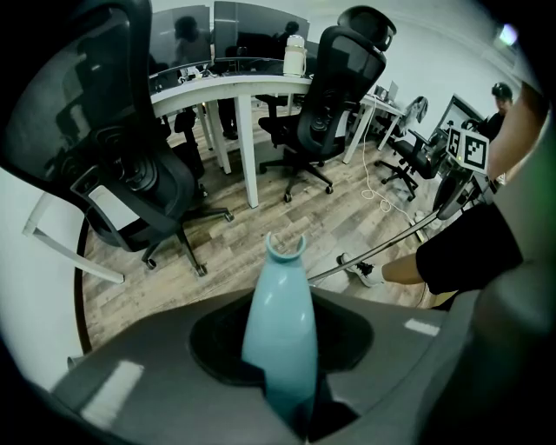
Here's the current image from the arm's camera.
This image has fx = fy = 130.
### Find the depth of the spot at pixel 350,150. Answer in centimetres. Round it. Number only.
123

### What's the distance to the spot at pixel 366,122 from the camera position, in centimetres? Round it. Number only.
92

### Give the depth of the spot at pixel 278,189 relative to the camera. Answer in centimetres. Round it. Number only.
104

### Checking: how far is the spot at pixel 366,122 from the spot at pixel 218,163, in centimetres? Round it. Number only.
151

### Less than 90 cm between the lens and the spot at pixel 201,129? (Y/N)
N.

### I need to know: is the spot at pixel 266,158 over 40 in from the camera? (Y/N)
Y.

